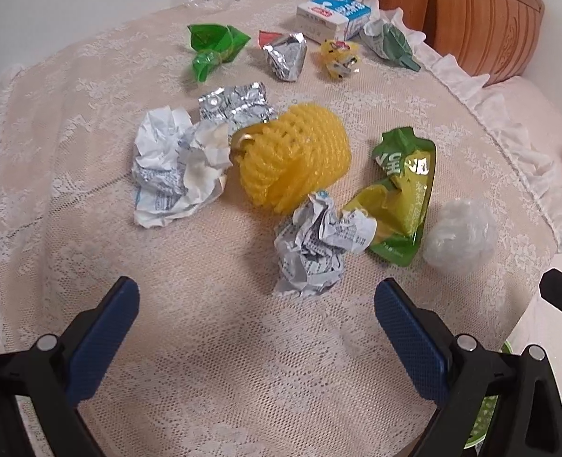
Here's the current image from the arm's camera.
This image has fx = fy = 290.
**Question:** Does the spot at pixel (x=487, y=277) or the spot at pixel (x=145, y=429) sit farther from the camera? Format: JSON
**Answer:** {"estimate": "spot at pixel (x=487, y=277)"}

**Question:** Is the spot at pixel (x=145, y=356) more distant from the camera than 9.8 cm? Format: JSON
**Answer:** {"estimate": true}

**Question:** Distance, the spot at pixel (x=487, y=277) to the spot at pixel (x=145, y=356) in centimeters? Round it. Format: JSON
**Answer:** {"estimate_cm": 28}

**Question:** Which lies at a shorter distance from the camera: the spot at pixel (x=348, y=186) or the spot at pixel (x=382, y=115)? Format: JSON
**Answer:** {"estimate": "spot at pixel (x=348, y=186)"}

